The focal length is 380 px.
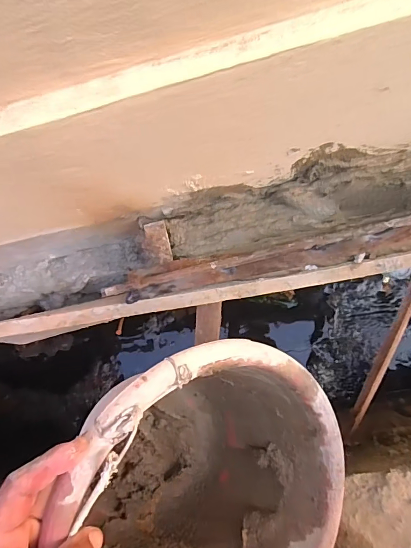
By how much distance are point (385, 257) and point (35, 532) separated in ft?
1.291

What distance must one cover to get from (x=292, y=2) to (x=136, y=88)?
4.03 inches

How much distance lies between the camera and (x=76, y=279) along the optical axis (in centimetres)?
53.5

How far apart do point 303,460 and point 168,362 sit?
0.192 metres

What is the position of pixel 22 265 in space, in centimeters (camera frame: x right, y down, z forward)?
(-25.7, -1.1, 53.3)

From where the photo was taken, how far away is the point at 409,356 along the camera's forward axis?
0.776 m

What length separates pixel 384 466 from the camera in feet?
1.465

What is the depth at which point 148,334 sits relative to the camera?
2.752 feet

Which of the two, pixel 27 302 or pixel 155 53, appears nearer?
pixel 155 53

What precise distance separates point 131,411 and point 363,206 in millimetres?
319

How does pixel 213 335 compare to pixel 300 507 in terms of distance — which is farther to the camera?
pixel 213 335

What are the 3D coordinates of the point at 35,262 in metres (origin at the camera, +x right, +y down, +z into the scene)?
(-0.237, -0.015, 0.530)

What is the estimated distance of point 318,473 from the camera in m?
0.348

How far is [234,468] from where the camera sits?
1.330 feet

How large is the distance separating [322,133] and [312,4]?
0.420 feet

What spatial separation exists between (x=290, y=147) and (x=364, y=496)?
0.395 metres

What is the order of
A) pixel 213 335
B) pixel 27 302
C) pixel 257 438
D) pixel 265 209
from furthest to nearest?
pixel 27 302
pixel 213 335
pixel 265 209
pixel 257 438

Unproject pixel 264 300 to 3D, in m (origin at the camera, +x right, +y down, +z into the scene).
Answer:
(0.126, 0.057, 0.813)

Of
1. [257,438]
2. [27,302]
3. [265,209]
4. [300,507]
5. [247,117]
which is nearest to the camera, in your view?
[247,117]

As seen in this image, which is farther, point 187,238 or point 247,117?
point 187,238

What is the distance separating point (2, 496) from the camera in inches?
8.16

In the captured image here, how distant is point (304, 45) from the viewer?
0.237 metres

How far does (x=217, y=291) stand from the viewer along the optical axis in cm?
42.8
